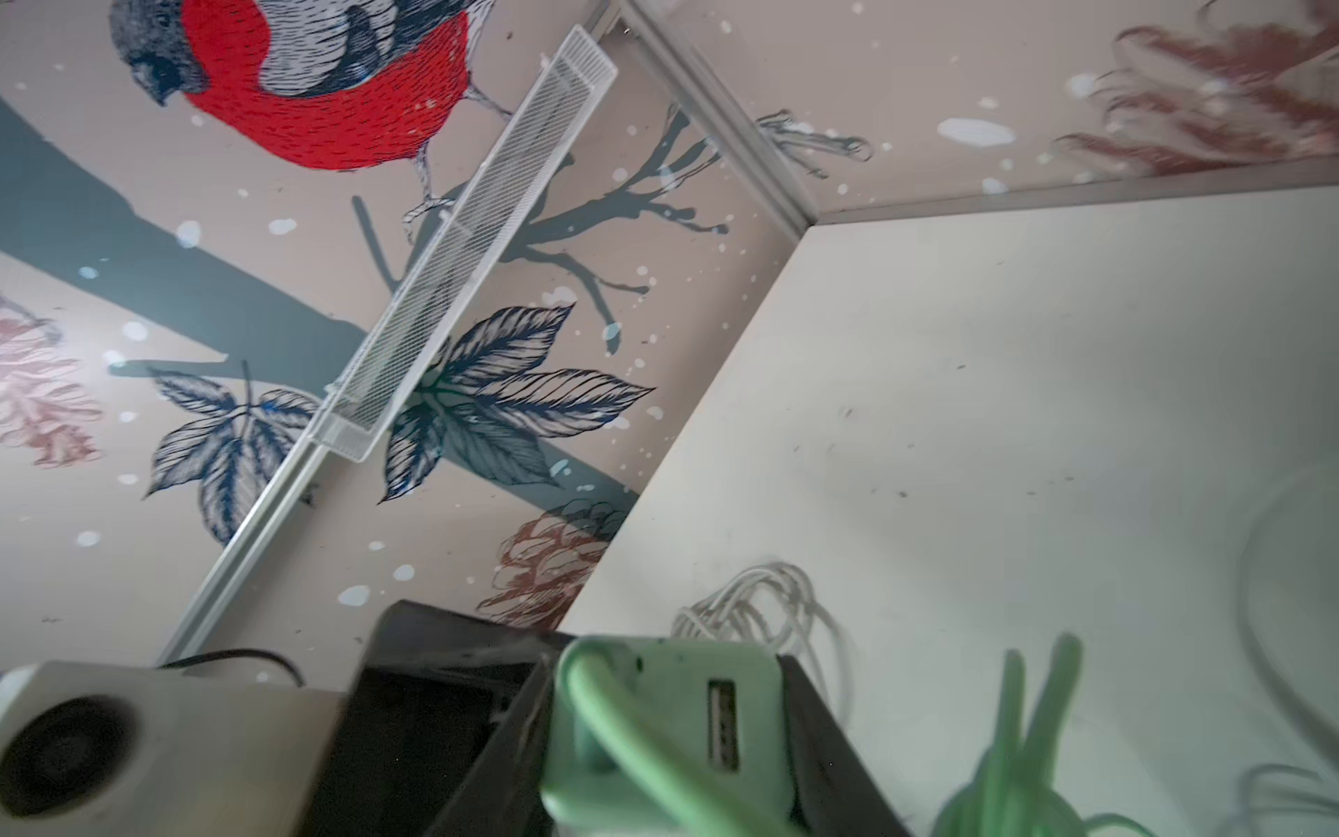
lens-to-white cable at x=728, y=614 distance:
435 mm.
